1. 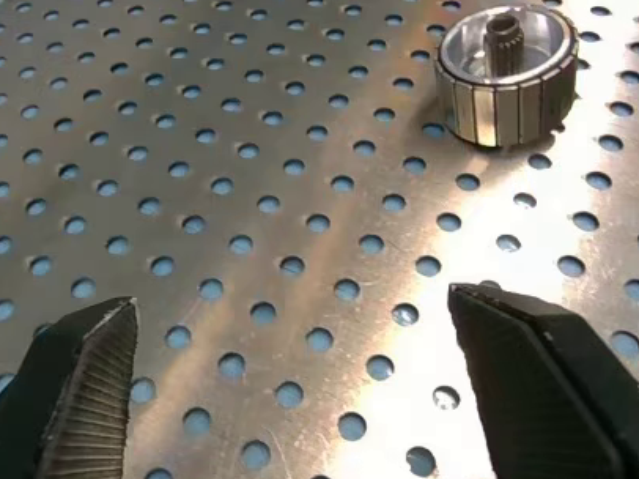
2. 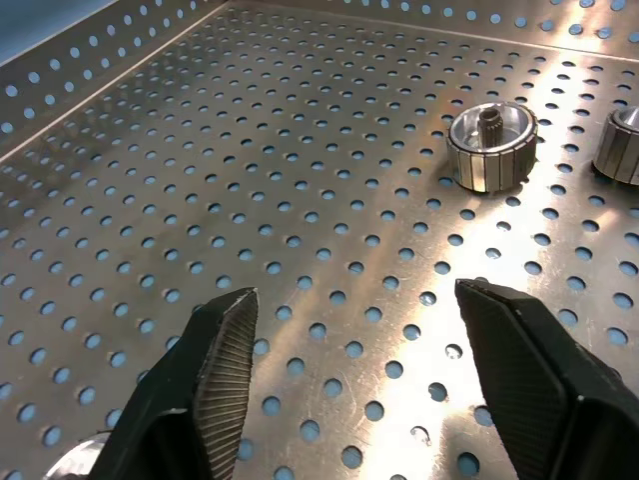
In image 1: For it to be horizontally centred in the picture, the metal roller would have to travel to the left.
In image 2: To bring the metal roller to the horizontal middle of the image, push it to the left.
